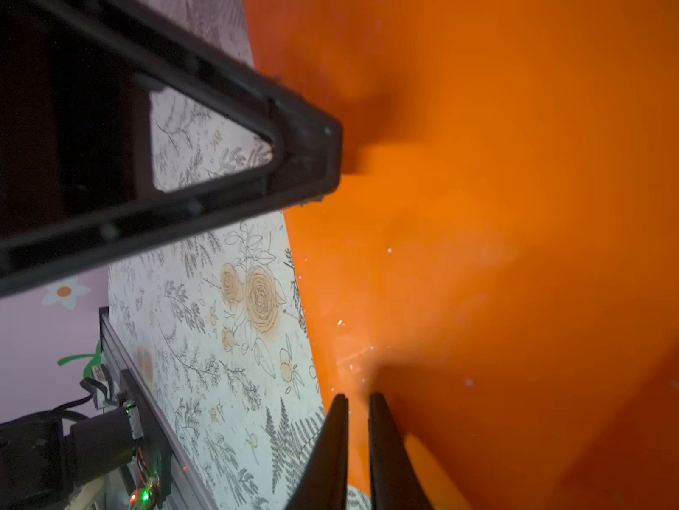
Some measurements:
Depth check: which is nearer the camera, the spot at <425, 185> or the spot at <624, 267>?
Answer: the spot at <624, 267>
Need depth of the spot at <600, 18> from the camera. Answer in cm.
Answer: approximately 4.6 cm
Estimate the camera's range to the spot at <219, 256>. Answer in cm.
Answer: approximately 22.2 cm
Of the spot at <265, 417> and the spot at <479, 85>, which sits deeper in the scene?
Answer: the spot at <265, 417>
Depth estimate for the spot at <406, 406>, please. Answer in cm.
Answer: approximately 10.2 cm
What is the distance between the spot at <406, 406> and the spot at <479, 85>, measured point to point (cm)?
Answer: approximately 9.6 cm
